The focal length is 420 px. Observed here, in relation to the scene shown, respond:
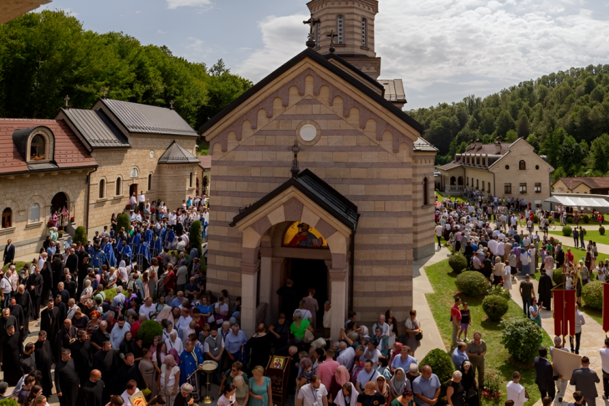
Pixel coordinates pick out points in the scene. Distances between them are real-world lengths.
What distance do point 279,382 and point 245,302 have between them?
3.34 meters

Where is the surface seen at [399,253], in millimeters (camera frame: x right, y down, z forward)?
(3073, 1629, 13586)

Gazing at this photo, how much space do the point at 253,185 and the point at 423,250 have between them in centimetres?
1394

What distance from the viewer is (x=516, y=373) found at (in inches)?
349

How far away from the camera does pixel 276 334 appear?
34.9ft

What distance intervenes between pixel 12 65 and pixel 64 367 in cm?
4284

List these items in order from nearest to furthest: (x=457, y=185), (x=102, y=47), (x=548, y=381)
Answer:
(x=548, y=381)
(x=102, y=47)
(x=457, y=185)

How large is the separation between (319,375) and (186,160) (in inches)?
1281

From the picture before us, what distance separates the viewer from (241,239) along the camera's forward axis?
47.3ft

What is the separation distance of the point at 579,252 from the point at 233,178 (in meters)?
24.3

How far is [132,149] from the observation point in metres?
34.5

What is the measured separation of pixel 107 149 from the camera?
1236 inches

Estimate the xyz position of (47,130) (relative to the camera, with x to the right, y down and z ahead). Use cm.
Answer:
(-1551, -439, 2539)

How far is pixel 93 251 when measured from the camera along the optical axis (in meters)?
17.3

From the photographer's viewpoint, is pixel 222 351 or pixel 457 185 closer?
pixel 222 351

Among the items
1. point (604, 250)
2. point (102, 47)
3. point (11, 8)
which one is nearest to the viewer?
point (11, 8)

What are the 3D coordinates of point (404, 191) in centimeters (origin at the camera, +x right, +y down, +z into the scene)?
(328, -36, 1371)

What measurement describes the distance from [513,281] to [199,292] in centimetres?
1469

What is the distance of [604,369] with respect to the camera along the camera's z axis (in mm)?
10430

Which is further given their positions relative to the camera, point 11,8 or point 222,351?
point 222,351

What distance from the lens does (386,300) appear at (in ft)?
44.5

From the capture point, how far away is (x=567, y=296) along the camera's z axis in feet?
37.2

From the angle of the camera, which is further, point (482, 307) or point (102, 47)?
point (102, 47)
